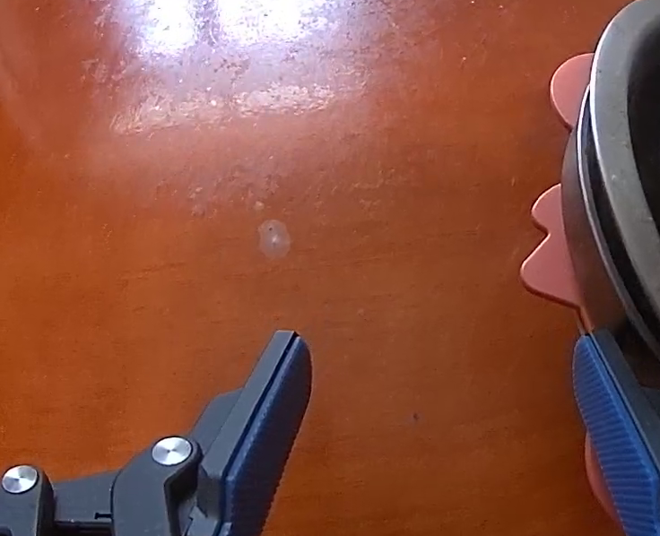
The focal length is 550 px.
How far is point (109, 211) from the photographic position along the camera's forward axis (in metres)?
0.186

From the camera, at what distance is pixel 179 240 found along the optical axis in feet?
0.587

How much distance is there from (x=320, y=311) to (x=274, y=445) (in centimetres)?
7.7

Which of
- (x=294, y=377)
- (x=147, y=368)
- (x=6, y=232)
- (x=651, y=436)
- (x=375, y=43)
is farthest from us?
(x=375, y=43)

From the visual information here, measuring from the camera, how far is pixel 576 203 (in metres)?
0.114

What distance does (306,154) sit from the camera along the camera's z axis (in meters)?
0.191

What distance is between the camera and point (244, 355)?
0.161m

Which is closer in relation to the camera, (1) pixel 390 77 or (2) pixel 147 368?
(2) pixel 147 368

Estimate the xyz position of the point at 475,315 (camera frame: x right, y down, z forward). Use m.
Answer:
(0.044, 0.015, 0.162)

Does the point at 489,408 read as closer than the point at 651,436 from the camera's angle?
No

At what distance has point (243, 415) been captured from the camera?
8.8 cm

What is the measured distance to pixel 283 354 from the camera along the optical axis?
10.5 cm

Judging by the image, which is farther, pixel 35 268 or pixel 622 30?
pixel 35 268

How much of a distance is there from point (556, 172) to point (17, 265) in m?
0.199

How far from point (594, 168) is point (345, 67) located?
135 mm

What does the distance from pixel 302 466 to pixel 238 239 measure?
7.4cm

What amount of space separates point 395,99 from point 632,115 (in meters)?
0.110

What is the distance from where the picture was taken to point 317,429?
0.494ft

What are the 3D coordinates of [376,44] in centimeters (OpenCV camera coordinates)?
(1.7, -9.2, 21.4)

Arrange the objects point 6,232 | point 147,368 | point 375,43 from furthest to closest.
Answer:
point 375,43 > point 6,232 > point 147,368

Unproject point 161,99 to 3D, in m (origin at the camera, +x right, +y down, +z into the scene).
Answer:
(-0.070, -0.064, 0.207)

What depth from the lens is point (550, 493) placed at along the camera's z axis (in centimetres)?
13.7

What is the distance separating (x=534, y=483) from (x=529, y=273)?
6.1 centimetres
